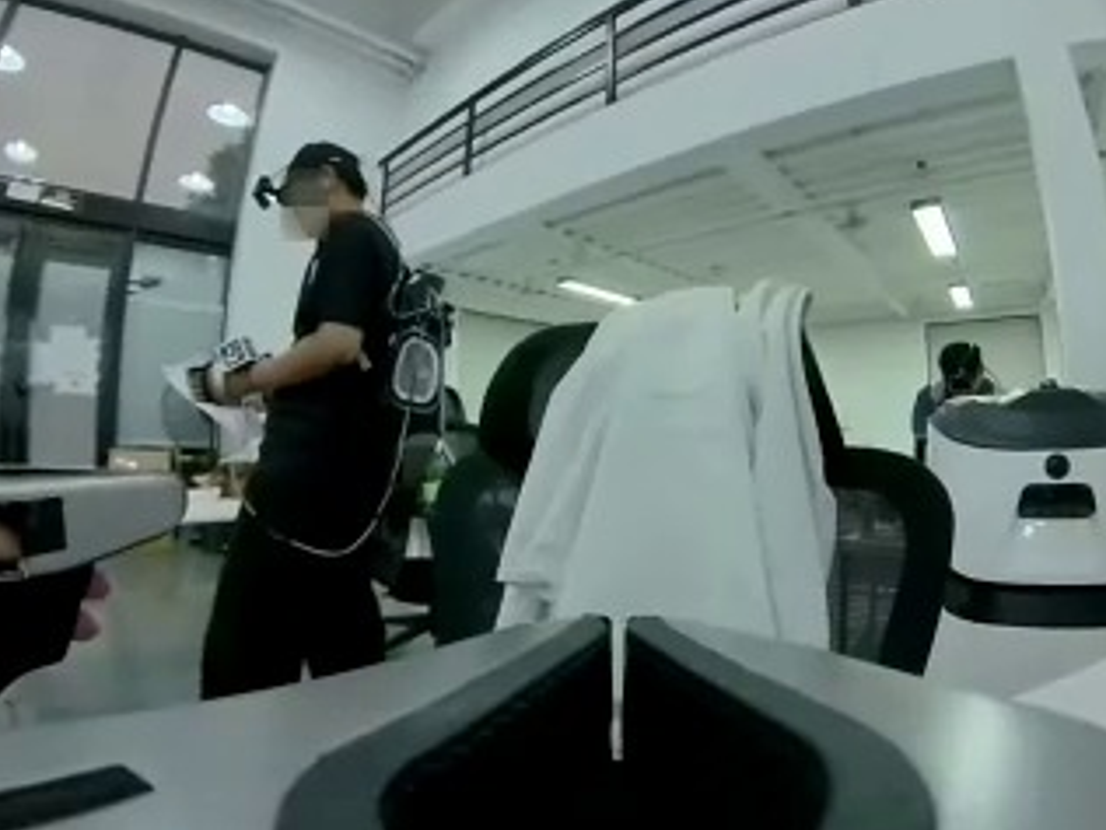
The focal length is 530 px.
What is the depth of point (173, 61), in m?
3.21
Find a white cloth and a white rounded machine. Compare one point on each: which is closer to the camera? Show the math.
White cloth: pixel (670, 467), depth ~ 39.6 cm
White rounded machine: pixel (1051, 495), depth ~ 93.4 cm
Comparison: 39.6 < 93.4
Closer: white cloth
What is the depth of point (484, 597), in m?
0.51
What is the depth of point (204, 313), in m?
3.52
